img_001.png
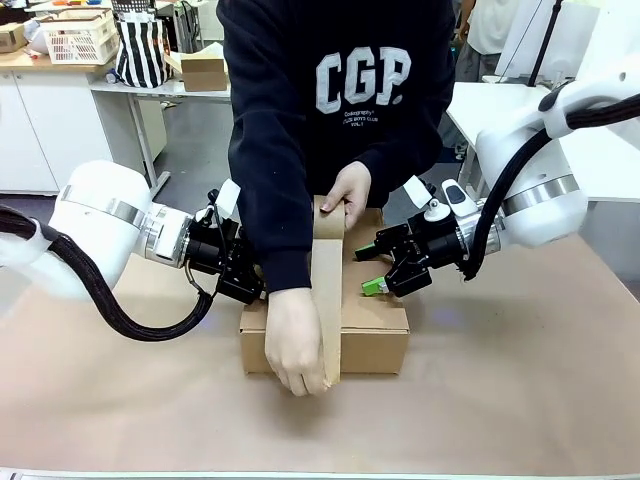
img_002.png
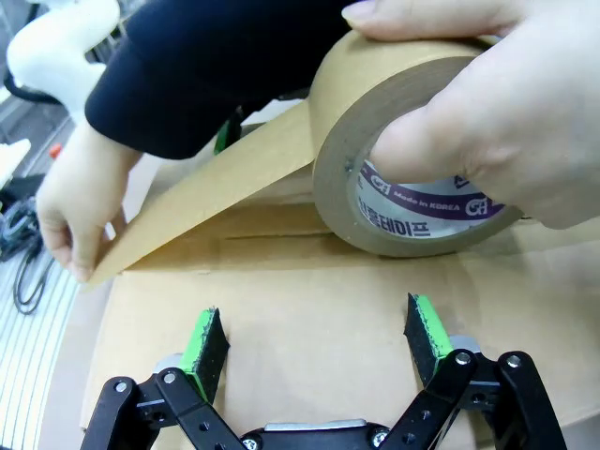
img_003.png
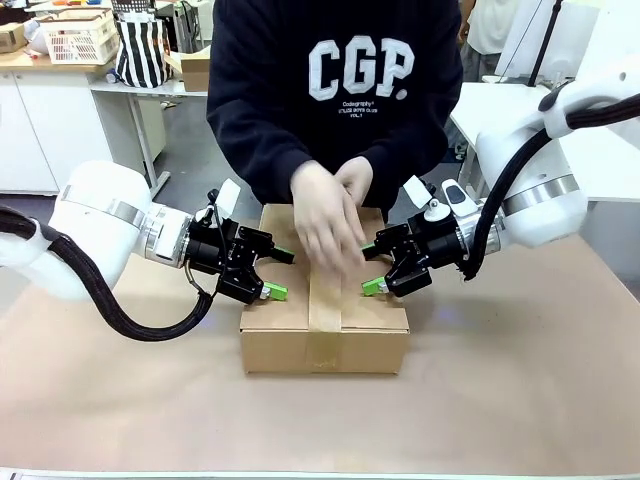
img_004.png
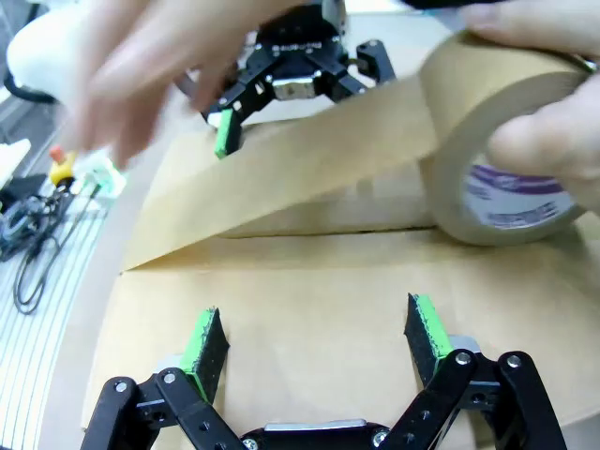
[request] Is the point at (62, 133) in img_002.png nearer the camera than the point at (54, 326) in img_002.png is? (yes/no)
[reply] No
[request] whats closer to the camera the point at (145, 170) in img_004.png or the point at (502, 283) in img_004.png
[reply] Going with the point at (502, 283) in img_004.png.
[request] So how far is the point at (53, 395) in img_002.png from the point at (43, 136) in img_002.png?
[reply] It's about 130.4 inches.
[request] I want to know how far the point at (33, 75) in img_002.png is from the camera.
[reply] The point at (33, 75) in img_002.png sits about 15.2 inches away.
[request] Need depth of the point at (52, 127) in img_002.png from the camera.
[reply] Estimated at 102.5 inches.
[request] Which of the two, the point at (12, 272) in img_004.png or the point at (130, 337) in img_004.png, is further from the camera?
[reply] That's the point at (12, 272) in img_004.png.
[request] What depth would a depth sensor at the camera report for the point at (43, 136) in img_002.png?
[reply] 98.2 inches.
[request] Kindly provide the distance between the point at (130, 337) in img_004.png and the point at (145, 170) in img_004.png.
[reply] roughly 13.4 inches
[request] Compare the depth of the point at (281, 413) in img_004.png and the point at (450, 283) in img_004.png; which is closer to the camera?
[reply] That would be the point at (281, 413) in img_004.png.
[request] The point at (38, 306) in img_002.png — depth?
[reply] About 19.2 inches from the camera.
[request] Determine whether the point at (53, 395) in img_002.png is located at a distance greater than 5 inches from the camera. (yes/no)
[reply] Yes
